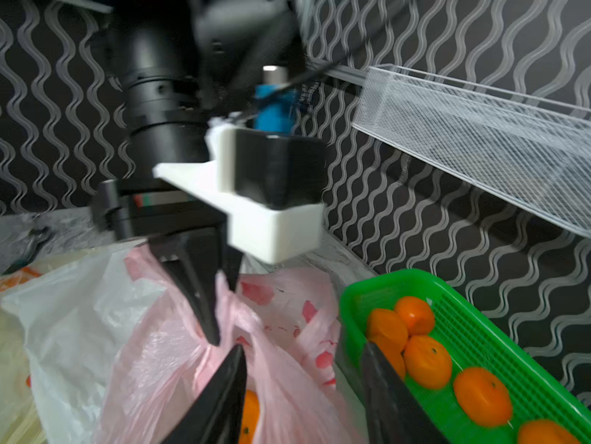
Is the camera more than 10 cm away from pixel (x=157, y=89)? yep
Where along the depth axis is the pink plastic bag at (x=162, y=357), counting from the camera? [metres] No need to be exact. 0.19
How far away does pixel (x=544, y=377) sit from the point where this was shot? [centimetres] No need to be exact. 36
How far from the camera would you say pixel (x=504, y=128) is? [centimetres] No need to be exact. 32
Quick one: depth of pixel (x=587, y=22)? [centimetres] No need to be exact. 32
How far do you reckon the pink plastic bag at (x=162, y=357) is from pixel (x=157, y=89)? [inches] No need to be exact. 7
